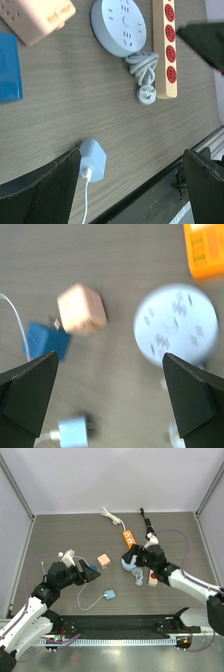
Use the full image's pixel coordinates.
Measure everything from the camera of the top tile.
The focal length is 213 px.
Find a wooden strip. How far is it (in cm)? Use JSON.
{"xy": [164, 43], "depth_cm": 43.8}
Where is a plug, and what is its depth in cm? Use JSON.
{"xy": [93, 159], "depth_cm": 27.3}
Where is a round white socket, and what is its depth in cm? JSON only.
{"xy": [121, 19], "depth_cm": 33.9}
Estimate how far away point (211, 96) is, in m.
0.706
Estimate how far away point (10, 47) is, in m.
0.188
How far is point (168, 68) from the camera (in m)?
0.443
